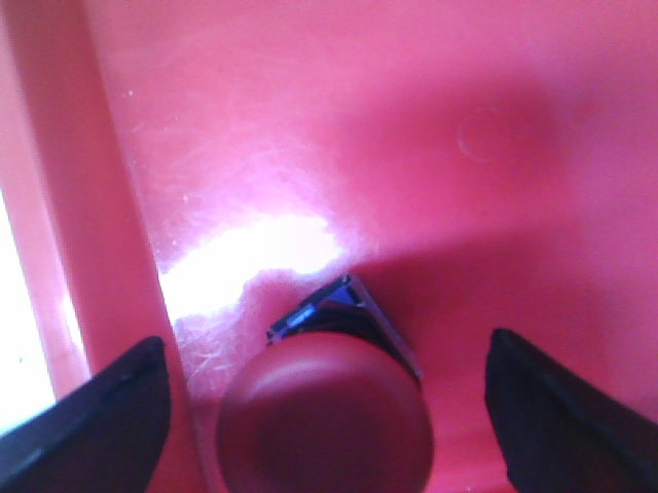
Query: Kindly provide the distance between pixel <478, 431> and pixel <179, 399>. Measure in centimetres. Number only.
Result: 9.3
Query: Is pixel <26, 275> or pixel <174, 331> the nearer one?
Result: pixel <26, 275>
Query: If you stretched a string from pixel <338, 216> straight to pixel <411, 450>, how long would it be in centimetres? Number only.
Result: 8.5
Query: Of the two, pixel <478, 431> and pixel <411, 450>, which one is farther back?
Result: pixel <478, 431>
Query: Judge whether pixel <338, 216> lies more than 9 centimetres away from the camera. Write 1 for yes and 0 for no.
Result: 1
